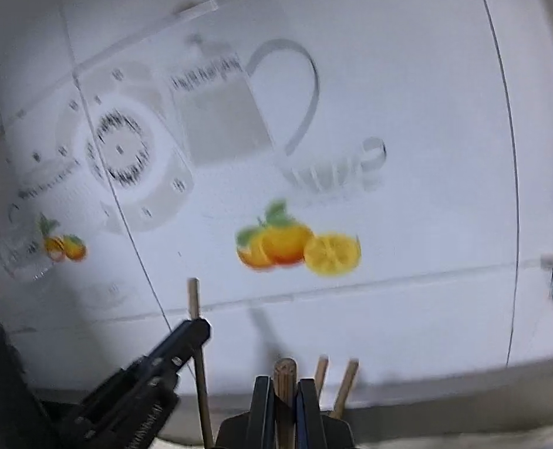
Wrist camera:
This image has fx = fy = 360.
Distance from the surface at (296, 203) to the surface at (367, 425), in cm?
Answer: I'd say 22.1 cm.
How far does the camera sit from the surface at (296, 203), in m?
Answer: The surface at (296, 203) sits about 0.274 m away.
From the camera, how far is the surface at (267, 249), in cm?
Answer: 29.1 cm from the camera.
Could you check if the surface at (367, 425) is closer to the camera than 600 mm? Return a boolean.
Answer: True
